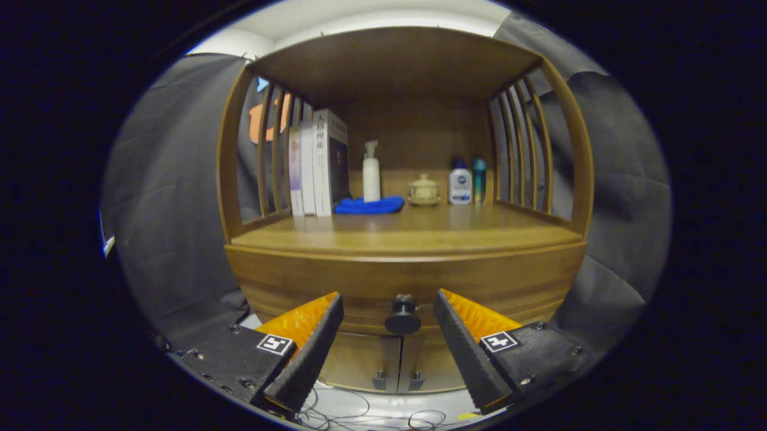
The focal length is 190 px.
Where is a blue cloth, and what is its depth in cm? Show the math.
Location: (390, 204)
Endpoints: (335, 207), (403, 204)
Apparent size = √((403 − 335)² + (207 − 204)²) = 68 px
Actual size ≈ 14.6 cm
Depth = focal length × actual size ÷ apparent size = 190 × 14.6 ÷ 68 = 40.8 cm
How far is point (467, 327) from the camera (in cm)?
8.6
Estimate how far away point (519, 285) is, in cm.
18.0
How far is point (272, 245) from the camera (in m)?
0.21
